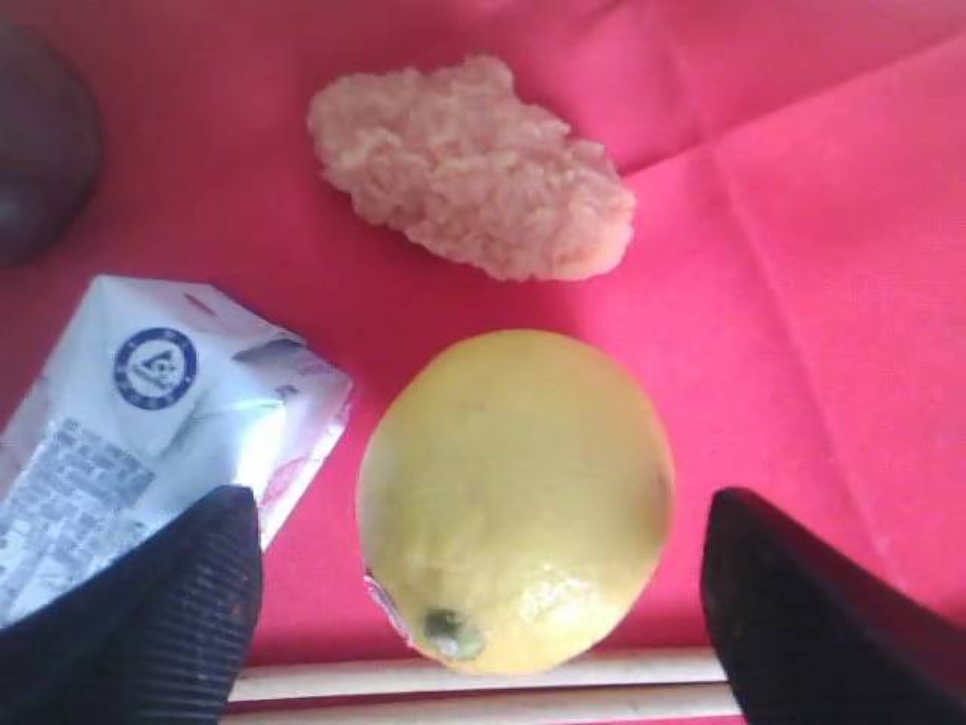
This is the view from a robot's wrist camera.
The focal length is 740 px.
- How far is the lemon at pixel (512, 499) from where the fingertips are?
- 0.013 meters
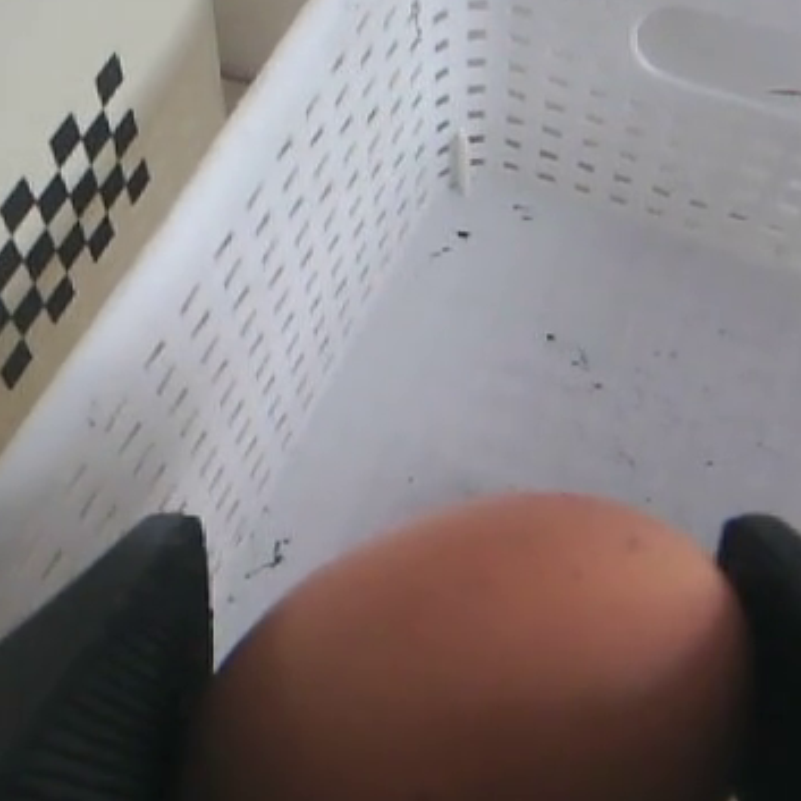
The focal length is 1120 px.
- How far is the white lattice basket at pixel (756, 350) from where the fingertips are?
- 0.139 meters
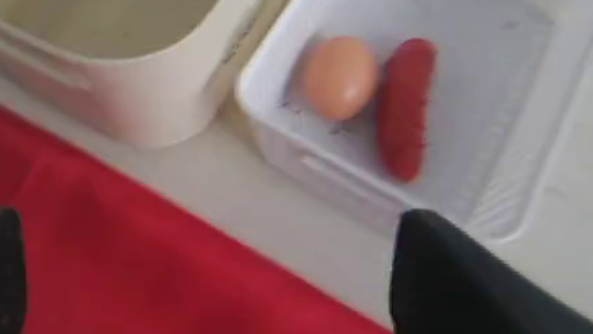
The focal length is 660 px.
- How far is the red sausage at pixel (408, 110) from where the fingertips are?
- 0.300 meters
